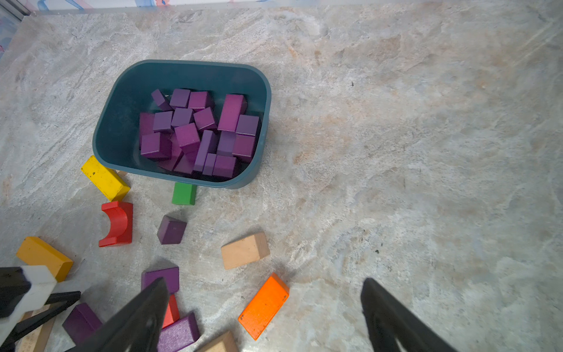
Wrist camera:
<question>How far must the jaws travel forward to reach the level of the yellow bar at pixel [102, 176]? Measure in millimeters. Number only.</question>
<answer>225</answer>
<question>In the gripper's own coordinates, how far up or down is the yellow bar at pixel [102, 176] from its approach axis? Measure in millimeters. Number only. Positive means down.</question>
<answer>58</answer>
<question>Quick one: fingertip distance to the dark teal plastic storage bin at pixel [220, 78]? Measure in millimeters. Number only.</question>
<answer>280</answer>
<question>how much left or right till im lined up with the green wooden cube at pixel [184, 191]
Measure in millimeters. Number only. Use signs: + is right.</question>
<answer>-129</answer>
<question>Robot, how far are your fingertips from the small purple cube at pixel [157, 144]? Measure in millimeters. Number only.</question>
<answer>273</answer>
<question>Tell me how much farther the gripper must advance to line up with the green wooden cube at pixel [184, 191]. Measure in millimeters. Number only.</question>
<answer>195</answer>
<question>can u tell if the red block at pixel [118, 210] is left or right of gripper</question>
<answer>left</answer>
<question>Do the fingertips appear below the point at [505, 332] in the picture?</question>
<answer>no</answer>
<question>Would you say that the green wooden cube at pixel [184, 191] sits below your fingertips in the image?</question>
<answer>no</answer>
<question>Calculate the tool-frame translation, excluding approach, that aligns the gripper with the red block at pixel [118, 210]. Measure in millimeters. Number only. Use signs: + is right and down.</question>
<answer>-230, 90</answer>
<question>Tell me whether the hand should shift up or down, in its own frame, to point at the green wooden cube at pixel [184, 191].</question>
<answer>down</answer>
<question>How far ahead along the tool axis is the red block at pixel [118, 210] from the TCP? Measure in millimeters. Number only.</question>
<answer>182</answer>
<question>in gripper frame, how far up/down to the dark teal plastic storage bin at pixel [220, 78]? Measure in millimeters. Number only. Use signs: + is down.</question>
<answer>-77</answer>
